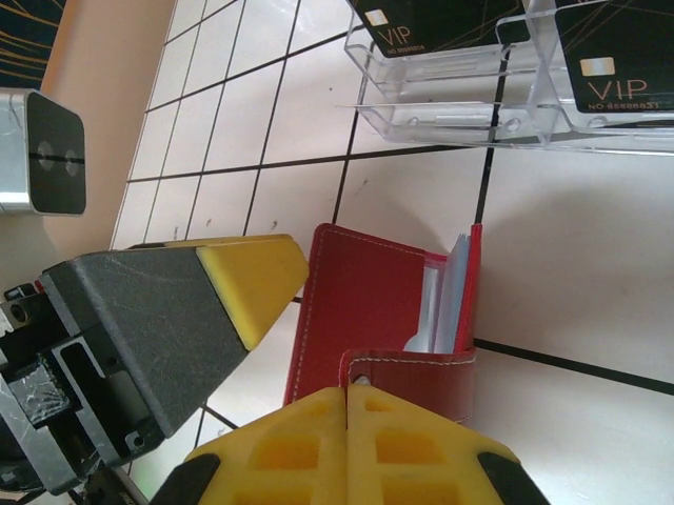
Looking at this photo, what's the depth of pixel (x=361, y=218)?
approx. 259 mm
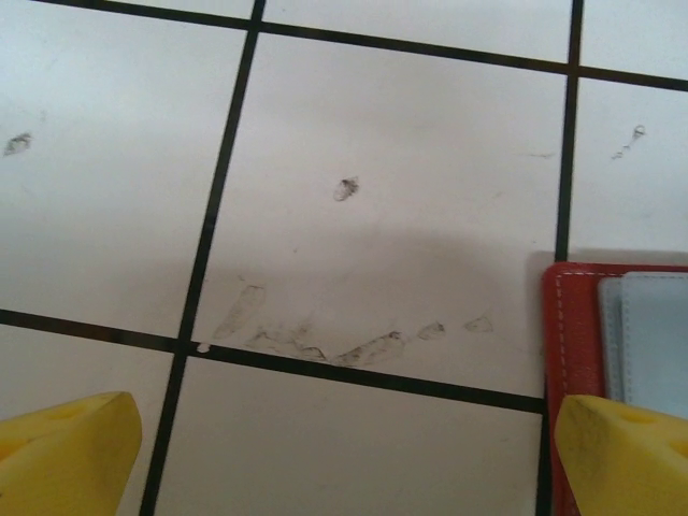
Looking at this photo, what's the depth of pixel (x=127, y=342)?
approx. 115 mm
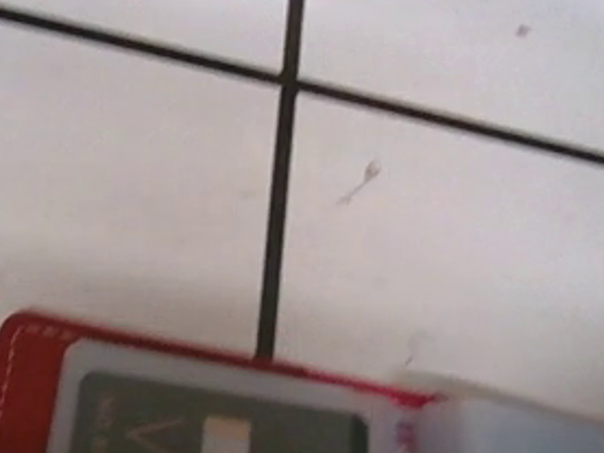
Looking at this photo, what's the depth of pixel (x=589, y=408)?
approx. 187 mm
